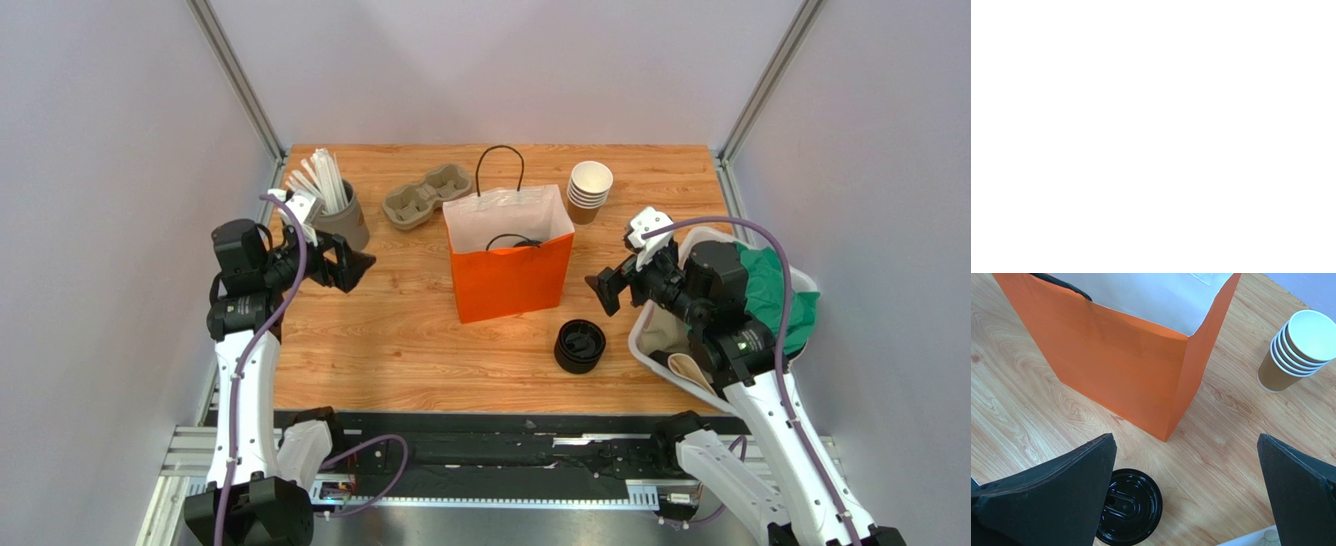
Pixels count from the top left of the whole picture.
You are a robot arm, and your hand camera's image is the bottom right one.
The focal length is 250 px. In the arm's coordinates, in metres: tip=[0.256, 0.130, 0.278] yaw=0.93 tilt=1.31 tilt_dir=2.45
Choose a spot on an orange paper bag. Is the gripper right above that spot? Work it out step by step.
Orange paper bag: at (1118, 355)
Going straight down, the gripper lands at: (1158, 491)
Offset right in the picture ~ -0.055 m
Offset up in the picture ~ 0.097 m
Picture right, in the arm's axes = (cos(yaw), sin(yaw)) = (cos(0.93), sin(0.93)) = (0.598, 0.802)
Picture up, in the arm's axes = (-sin(yaw), cos(yaw)) = (-0.802, 0.598)
Move = offset right * picture right + offset up * picture up = -0.055 * (0.598, 0.802) + 0.097 * (-0.802, 0.598) = (-0.111, 0.014) m
Target = tip + move = (0.256, 0.130) + (-0.111, 0.014) = (0.145, 0.144) m
Length of the move = sqrt((-0.111)**2 + 0.014**2) = 0.112 m
Lined up (within 0.02 m)? 0.112 >= 0.02, so no
